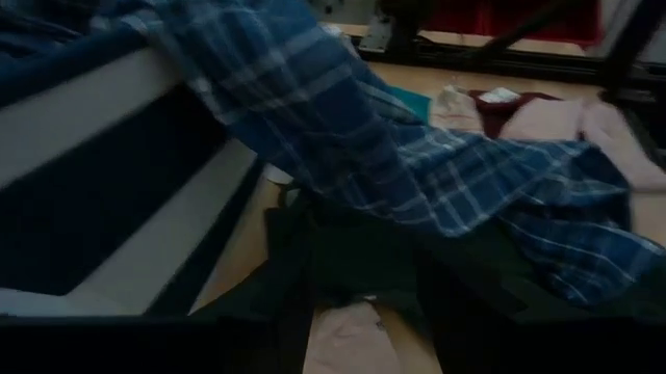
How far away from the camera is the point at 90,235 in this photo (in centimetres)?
14.8

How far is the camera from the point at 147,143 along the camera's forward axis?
16.0 cm

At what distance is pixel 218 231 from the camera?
0.949 ft

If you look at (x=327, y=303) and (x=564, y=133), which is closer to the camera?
(x=327, y=303)

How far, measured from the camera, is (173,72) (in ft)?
0.514

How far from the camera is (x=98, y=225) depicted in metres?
0.150

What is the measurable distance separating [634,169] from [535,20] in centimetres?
29.8

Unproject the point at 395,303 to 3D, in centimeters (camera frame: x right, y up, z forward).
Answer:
(5.0, -9.4, 28.0)

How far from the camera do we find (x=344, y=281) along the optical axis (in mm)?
286

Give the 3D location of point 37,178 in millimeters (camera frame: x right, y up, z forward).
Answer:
(-105, 4, 118)

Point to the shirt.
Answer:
(343, 135)

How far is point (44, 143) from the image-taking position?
115 millimetres

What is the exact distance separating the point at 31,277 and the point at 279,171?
1.019ft

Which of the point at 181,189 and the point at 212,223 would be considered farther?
the point at 212,223

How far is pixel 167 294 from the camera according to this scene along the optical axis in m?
0.228

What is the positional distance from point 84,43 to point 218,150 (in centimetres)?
12.4

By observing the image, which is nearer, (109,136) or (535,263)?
(109,136)

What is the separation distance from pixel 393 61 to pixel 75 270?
0.616 meters
